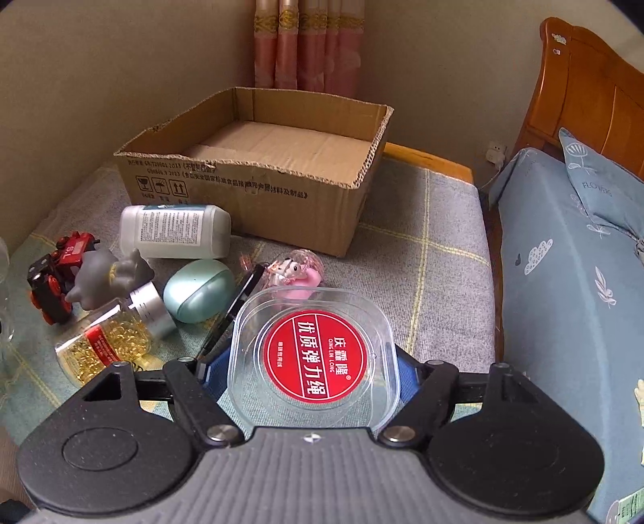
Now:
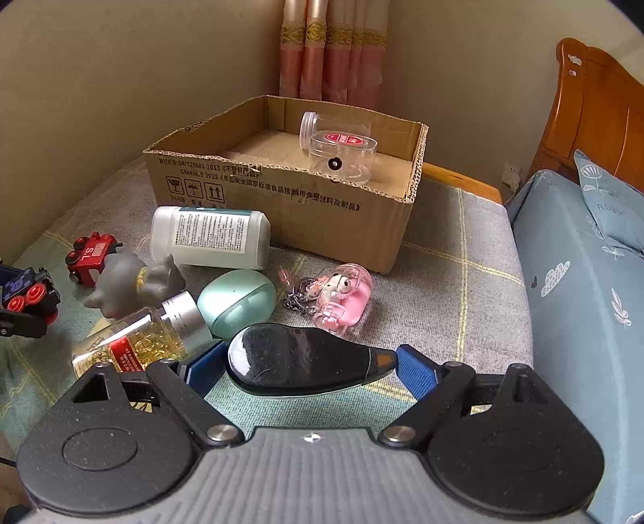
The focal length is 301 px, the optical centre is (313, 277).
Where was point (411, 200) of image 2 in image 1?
[356, 186]
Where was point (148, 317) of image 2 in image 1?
[118, 306]
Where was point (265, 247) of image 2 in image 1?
[224, 237]
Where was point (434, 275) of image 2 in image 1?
[392, 257]
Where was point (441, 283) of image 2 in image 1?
[398, 264]
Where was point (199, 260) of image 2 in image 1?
[163, 253]
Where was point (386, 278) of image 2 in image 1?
[341, 261]
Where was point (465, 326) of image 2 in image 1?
[420, 306]
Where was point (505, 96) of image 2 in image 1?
[488, 75]
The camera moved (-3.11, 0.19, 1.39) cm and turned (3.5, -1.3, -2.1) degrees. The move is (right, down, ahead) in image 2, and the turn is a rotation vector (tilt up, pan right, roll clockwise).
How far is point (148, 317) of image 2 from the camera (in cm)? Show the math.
In image 1: (118, 306)
Lens distortion: too large to triangulate
Depth by eye ≈ 16.2 cm
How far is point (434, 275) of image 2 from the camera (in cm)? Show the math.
In image 1: (392, 257)
Lens distortion: too large to triangulate
Depth by eye ≈ 25.8 cm
